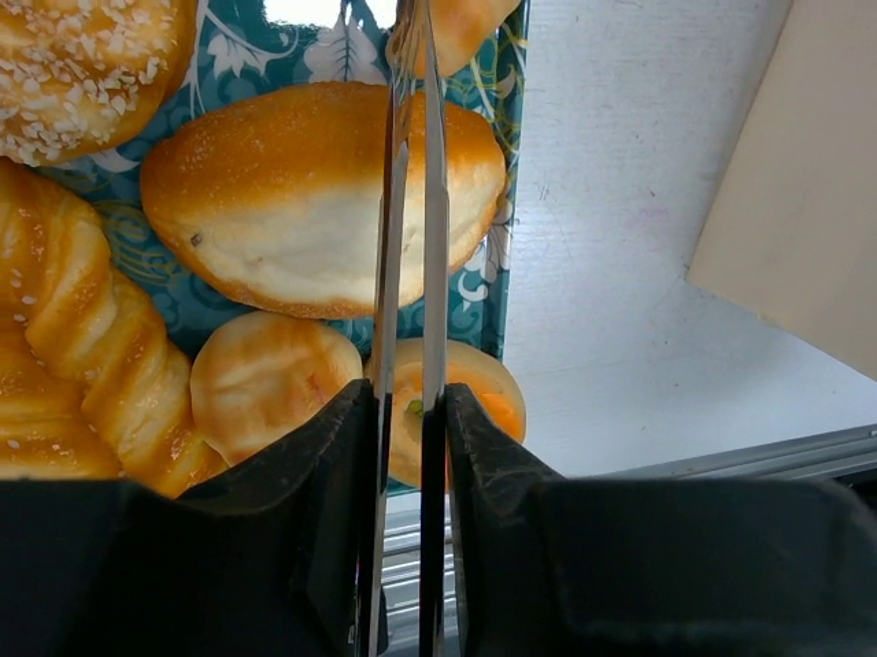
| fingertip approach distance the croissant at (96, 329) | 52 millimeters. |
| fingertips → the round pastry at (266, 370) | 96 millimeters. |
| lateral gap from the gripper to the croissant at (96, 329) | Left: 126 millimeters. |
